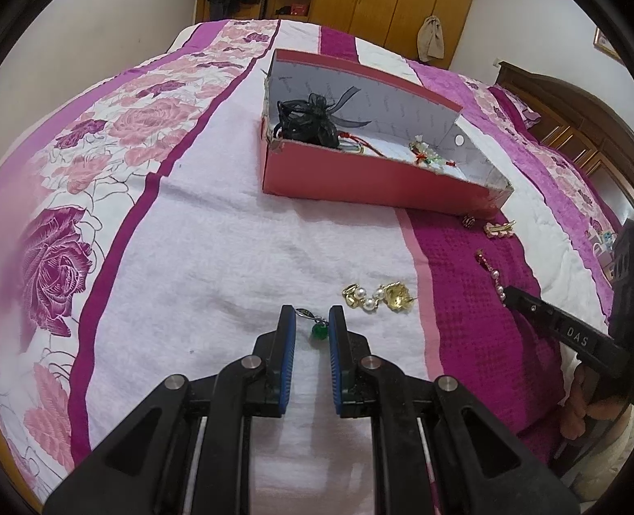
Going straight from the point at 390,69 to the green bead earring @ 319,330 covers 1.13 m.
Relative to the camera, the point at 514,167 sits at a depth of 0.41 m.
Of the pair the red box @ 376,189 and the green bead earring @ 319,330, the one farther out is the red box.
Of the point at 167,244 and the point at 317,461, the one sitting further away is the point at 167,244.
